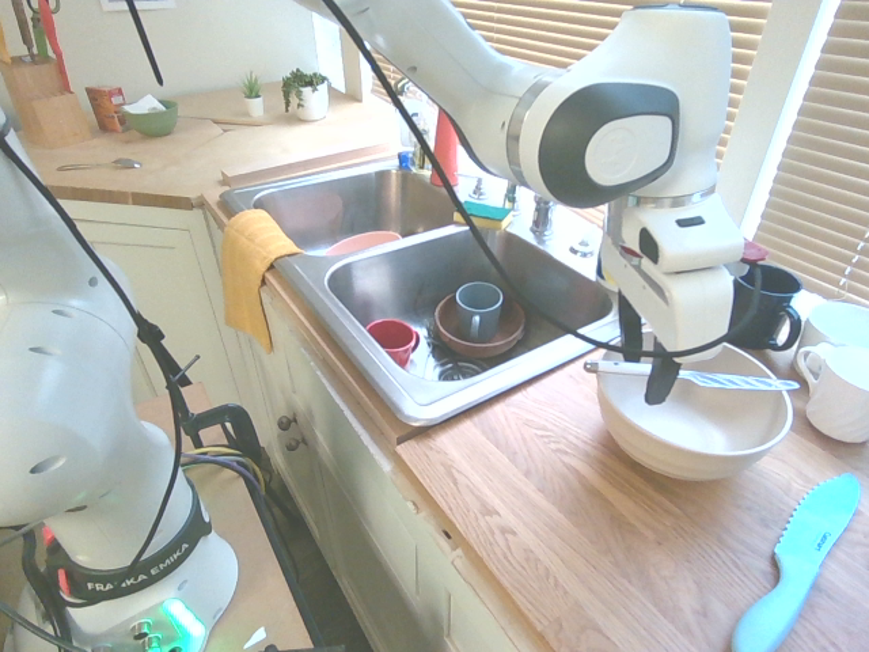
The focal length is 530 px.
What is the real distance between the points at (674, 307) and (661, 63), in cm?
17.5
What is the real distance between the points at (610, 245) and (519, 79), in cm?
21.6
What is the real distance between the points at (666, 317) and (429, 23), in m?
0.29
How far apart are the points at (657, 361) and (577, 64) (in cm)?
26.8
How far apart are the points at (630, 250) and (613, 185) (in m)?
0.12
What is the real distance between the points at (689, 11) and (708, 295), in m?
0.20
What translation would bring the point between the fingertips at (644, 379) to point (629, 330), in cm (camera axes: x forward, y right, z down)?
1.2, -1.1, -5.2
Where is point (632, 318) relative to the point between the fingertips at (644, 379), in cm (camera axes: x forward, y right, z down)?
0.4, -1.2, -6.5
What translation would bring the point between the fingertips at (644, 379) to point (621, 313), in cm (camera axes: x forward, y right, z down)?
0.9, -2.1, -7.1
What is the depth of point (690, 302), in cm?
40.7
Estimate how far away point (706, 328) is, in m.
0.42
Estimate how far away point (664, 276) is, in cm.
41.3
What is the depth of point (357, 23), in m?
0.34
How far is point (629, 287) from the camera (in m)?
0.52
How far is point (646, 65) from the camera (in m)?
0.36
